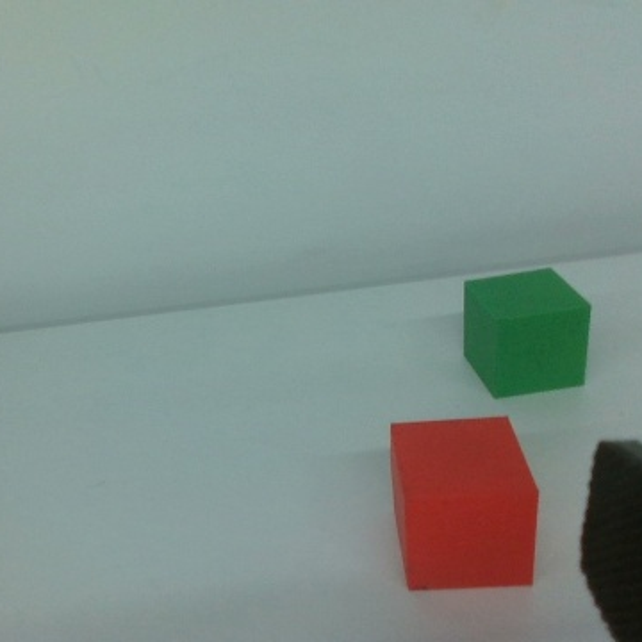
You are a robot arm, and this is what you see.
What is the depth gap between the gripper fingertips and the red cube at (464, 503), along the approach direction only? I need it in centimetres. 15.6 centimeters
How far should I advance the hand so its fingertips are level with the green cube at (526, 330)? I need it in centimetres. 29.0 centimeters
